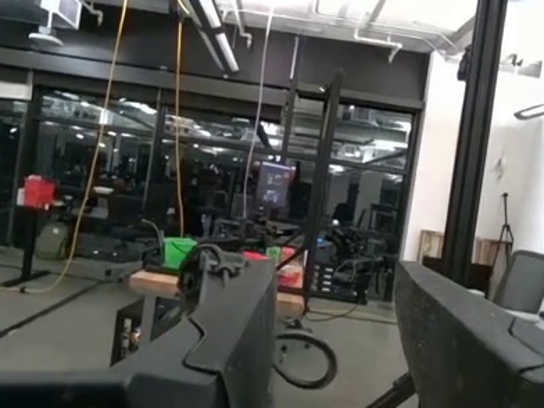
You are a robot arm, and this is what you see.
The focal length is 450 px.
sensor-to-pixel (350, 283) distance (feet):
6.6
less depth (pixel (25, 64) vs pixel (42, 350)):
pixel (42, 350)
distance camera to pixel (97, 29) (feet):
16.2
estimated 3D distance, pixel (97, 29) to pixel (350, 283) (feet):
14.2
